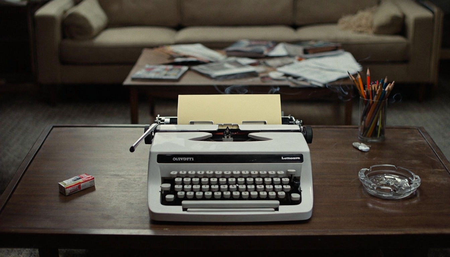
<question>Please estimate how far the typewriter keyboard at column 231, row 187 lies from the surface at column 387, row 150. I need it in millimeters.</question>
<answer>about 505 millimeters</answer>
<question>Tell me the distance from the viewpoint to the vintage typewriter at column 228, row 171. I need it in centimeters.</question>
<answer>about 153.2 centimeters</answer>
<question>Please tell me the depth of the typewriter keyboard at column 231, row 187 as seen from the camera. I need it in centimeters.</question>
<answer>about 151.9 centimeters</answer>
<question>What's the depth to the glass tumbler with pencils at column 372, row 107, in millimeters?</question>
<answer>about 1881 millimeters</answer>
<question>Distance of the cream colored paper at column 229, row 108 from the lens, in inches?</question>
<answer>about 64.9 inches</answer>
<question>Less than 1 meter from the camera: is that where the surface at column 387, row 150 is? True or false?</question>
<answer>false</answer>
